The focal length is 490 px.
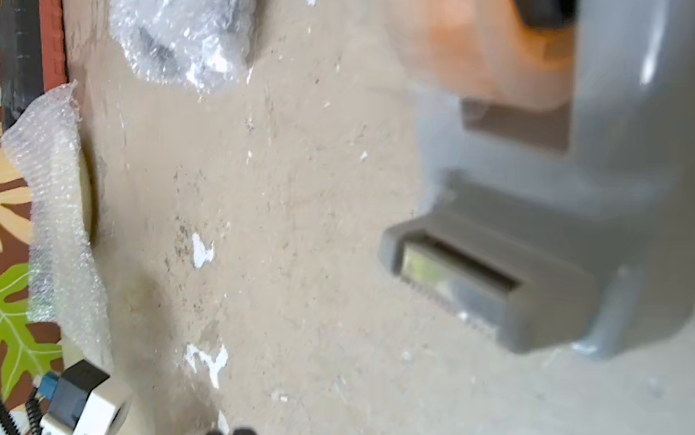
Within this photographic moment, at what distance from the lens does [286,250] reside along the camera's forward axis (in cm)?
22.9

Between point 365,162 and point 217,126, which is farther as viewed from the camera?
point 217,126

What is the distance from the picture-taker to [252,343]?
0.855 feet

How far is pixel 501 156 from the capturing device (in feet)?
0.372

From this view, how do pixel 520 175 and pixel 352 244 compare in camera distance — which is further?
pixel 352 244

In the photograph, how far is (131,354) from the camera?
0.431m

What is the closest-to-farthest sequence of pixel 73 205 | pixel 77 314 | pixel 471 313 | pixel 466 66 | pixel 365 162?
pixel 466 66
pixel 471 313
pixel 365 162
pixel 73 205
pixel 77 314

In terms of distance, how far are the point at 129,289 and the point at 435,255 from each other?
1.231 feet

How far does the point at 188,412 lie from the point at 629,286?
0.301 m

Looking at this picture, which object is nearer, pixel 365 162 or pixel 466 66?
pixel 466 66

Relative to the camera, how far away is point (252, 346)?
0.856 feet

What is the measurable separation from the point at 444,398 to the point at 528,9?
123 millimetres

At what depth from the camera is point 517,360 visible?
0.507 feet

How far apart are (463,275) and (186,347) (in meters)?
0.263

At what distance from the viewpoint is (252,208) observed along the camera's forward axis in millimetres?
247

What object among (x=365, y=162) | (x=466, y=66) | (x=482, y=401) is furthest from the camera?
(x=365, y=162)

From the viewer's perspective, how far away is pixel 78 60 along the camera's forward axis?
0.488m

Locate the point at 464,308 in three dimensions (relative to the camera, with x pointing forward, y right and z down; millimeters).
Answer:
(110, 22, 17)

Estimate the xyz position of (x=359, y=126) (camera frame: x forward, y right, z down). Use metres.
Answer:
(0.187, 0.003, -0.032)

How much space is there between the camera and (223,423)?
297 mm

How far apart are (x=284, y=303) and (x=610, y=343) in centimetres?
14.7

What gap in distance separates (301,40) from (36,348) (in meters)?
0.779

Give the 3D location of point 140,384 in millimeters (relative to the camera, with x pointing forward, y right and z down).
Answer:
(413, -182, 138)
